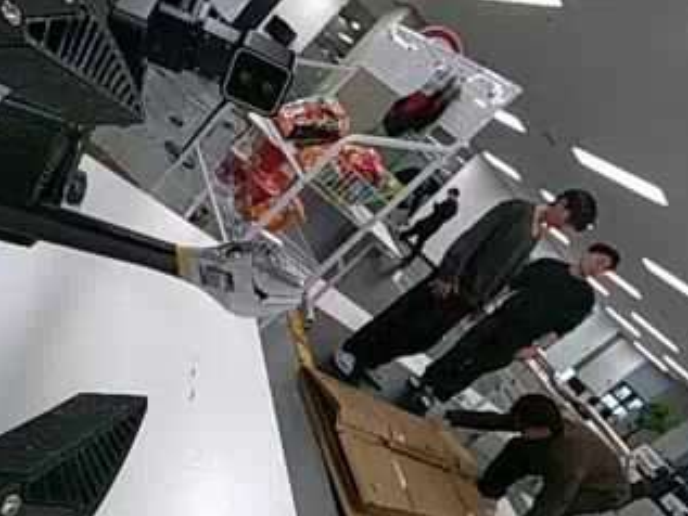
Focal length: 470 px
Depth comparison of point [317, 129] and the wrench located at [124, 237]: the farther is point [317, 129].
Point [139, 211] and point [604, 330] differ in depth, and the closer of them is point [139, 211].
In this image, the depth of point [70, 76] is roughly 13.5 centimetres.
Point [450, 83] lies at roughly 130.3 centimetres from the camera.
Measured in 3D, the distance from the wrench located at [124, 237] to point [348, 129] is 137.2 centimetres.
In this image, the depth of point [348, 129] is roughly 151.6 centimetres.
